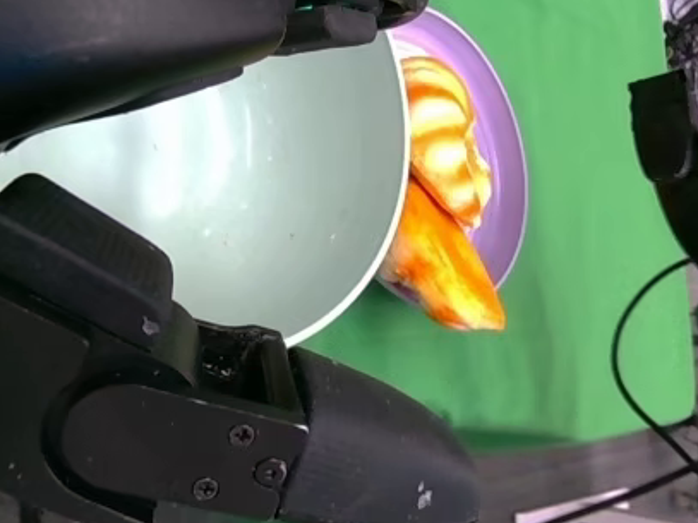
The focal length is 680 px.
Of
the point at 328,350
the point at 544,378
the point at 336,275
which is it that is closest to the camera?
the point at 336,275

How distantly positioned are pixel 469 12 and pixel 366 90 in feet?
0.835

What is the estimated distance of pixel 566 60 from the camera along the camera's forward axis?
615 millimetres

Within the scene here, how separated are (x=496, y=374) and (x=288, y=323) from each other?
11.11 inches

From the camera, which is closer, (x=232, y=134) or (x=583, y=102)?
(x=232, y=134)

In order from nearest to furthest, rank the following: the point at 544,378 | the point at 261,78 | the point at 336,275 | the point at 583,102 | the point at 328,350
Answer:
1. the point at 336,275
2. the point at 261,78
3. the point at 328,350
4. the point at 544,378
5. the point at 583,102

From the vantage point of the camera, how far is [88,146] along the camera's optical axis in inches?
11.21

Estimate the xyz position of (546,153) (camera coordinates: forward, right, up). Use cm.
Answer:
(57.5, 16.5, 9.1)

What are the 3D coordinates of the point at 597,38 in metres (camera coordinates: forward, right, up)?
(0.662, 0.241, 0.217)

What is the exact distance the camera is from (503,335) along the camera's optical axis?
510mm

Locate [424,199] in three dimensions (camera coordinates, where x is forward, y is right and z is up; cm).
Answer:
(36.0, 3.9, 3.3)

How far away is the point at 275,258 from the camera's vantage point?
0.960ft

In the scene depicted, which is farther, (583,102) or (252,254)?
(583,102)

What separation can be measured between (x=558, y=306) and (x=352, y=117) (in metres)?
0.331

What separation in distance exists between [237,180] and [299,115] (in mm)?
42

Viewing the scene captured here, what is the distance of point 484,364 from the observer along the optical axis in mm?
489

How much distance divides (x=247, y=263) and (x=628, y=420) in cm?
48.6

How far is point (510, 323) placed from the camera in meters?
0.517

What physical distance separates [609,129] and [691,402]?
31.7 cm

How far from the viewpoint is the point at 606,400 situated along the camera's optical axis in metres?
0.614

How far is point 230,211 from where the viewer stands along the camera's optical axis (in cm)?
30.9

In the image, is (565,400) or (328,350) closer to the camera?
(328,350)

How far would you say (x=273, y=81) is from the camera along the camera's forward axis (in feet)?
1.021
